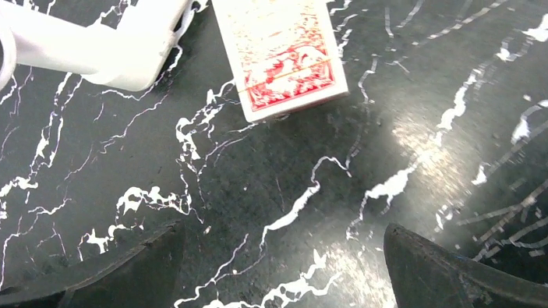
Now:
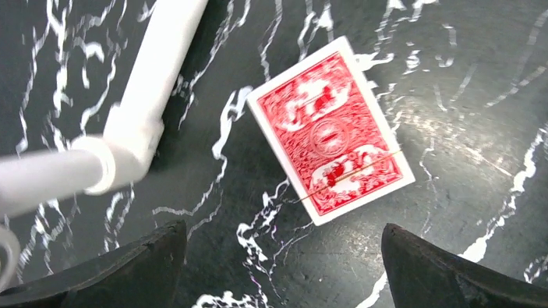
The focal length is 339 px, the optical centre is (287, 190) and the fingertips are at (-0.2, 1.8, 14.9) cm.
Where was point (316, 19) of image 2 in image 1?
out of view
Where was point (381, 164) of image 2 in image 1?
[318, 68]
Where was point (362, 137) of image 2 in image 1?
[306, 38]
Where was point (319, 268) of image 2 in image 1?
[245, 176]
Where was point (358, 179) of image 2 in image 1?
[294, 80]
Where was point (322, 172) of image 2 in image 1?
[262, 67]
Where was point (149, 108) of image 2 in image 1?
out of view
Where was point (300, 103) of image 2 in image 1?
out of view
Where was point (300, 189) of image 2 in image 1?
[240, 81]
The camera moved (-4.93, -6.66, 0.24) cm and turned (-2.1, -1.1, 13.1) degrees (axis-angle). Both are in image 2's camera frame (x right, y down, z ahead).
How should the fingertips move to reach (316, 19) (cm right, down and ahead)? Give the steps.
Match in image 1: out of view, so can't triangulate
Estimated depth ≈ 19.8 cm
Right of the camera = (x - centre x) * depth / focal length = (316 - 287) * 19.8 / 339 = 1.7 cm
Down from the camera = (y - centre y) * depth / focal length = (19 - 190) * 19.8 / 339 = -10.0 cm
Offset = (right, down, depth) - fingertips = (1.7, -10.0, 19.8) - (-0.2, 1.8, 14.9) = (1.9, -11.8, 4.9) cm
Between the fingers? no
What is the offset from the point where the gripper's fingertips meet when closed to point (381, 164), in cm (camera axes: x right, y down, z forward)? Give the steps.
Match in image 1: (318, 68)
Lens distortion: small
With the camera's turn undone = (318, 68) rotated by (2.1, 1.1, -13.1) degrees = (295, 49)
Shift in y = 49 - 164 = -115 px
Pixels from centre = 49 - 190 = -141 px
Depth = (focal length * move down - pixels from centre * move ahead) / shift = (339 * (-6.66) - (-141) * 0.24) / (-115) = (-2257.74 - (-33.84)) / (-115) = -2223.9 / (-115) = 19.3 cm
Right of the camera = (x - centre x) * depth / focal length = (381 - 287) * 19.3 / 339 = 5.4 cm
Down from the camera = (y - centre y) * depth / focal length = (164 - 190) * 19.3 / 339 = -1.5 cm
Offset = (right, down, depth) - fingertips = (5.4, -1.5, 19.3) - (-0.2, 1.8, 14.9) = (5.6, -3.3, 4.4) cm
Between the fingers? no
